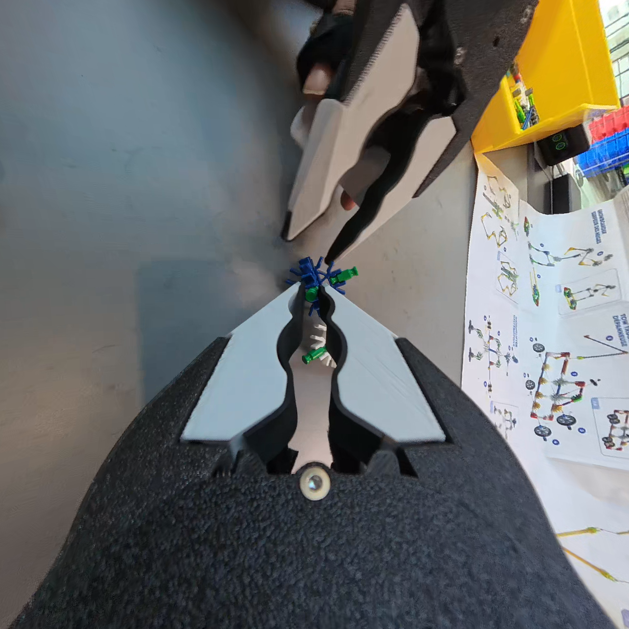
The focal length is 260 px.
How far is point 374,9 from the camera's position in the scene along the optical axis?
97mm

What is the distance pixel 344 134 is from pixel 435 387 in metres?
0.112

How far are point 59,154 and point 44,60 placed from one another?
42 mm

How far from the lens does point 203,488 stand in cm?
5.1

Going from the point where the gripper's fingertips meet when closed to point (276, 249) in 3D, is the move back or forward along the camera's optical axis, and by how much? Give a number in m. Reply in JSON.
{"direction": "forward", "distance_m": 0.019}

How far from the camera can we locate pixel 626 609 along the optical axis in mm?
253

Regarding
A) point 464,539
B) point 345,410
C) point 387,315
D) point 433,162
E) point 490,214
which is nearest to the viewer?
point 464,539

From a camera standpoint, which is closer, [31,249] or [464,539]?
[464,539]

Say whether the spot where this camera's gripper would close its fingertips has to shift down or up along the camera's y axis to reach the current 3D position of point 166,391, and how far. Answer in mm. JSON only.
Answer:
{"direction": "down", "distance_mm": 37}

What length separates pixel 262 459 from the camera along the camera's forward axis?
0.241ft

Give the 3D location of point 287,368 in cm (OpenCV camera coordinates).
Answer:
(-1.5, 3.1, 15.2)

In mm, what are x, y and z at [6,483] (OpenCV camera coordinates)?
(-115, 63, 98)

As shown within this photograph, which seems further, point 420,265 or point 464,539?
point 420,265

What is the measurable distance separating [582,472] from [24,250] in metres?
0.514

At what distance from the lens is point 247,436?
0.211ft

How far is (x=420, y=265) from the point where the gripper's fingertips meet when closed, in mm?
151

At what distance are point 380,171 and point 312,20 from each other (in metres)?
0.158

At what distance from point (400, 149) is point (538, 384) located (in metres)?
0.383

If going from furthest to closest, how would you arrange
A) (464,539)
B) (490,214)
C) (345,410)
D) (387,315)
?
(490,214)
(387,315)
(345,410)
(464,539)

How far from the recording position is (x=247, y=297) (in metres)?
0.157

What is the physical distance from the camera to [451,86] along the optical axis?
0.440 feet

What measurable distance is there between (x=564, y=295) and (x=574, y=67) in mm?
366

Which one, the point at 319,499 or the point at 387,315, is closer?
the point at 319,499

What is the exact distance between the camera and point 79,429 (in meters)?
0.111

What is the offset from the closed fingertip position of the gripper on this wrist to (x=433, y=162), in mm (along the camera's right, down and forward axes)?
(70, -75, 2)

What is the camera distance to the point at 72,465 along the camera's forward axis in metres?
0.109

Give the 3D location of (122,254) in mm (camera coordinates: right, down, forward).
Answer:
(-91, -29, 125)
